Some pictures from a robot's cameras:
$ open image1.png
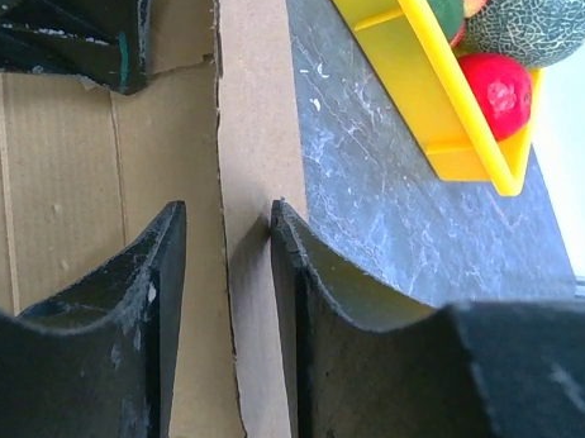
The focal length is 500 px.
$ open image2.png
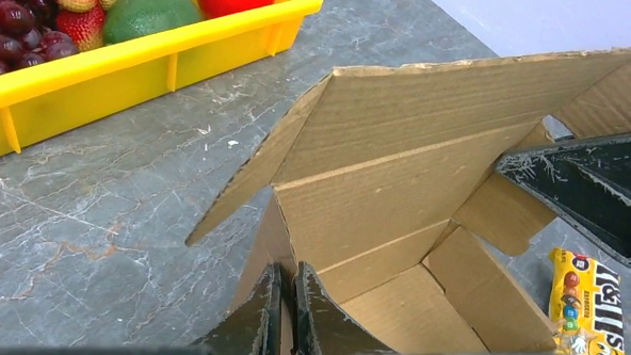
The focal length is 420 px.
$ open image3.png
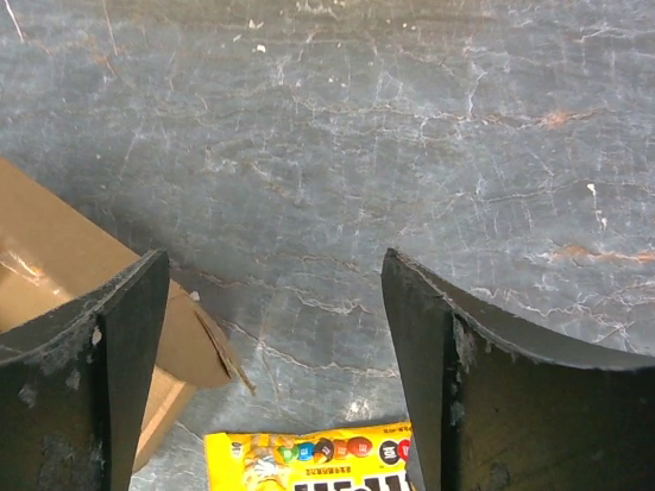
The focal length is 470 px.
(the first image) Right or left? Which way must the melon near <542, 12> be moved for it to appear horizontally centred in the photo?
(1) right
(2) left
2

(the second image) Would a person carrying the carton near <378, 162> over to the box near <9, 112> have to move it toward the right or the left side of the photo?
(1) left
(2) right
1

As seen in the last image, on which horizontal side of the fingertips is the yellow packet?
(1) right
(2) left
1

